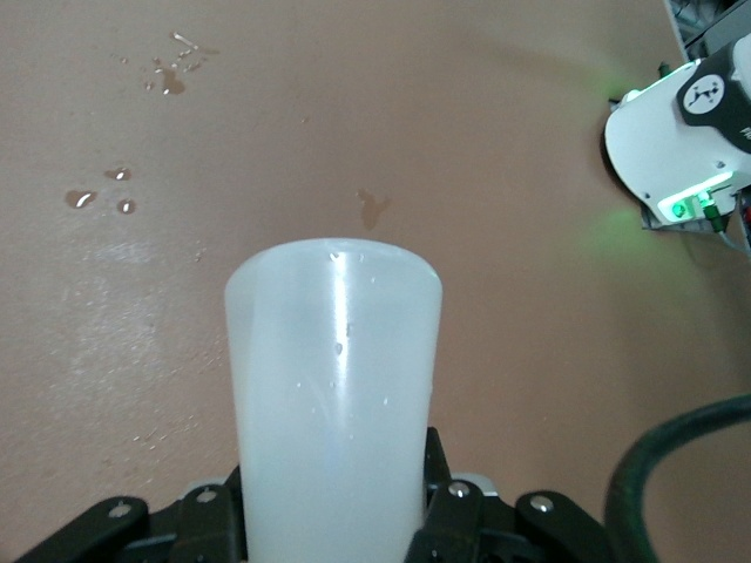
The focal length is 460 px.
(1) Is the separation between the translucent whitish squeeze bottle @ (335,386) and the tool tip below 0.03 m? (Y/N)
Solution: N
